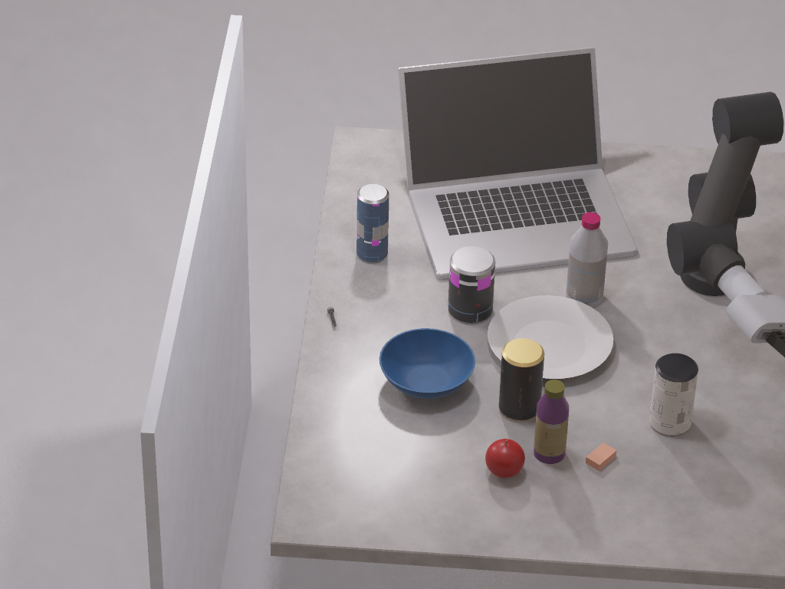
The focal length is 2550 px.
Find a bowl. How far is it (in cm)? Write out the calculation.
Location: (427, 362)
Edge pixels: (379, 363), (474, 363)
Size in the image = 474 − 379 = 95 px
Actual size ≈ 15.1 cm
Depth = focal length × actual size ÷ size in the image = 2550 × 15.1 ÷ 95 = 405.3 cm
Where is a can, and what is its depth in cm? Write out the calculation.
Location: (520, 379)
Edge pixels: (519, 420), (524, 338)
Size in the image = √((524 − 519)² + (420 − 338)²) = 82 px
Actual size ≈ 13.3 cm
Depth = focal length × actual size ÷ size in the image = 2550 × 13.3 ÷ 82 = 413.6 cm
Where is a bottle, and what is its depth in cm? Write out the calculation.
Location: (587, 262)
Edge pixels: (569, 258), (606, 261)
Size in the image = √((606 − 569)² + (261 − 258)²) = 37 px
Actual size ≈ 6.0 cm
Depth = focal length × actual size ÷ size in the image = 2550 × 6.0 ÷ 37 = 413.5 cm
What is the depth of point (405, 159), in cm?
441.3
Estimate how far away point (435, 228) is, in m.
4.345
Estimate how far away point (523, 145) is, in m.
4.446
